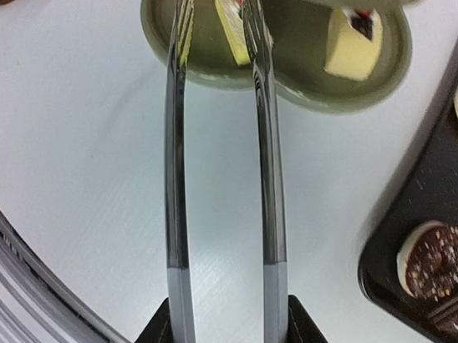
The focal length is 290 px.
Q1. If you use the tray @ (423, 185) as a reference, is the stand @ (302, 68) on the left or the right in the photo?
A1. left

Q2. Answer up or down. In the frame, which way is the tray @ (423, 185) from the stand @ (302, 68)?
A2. down

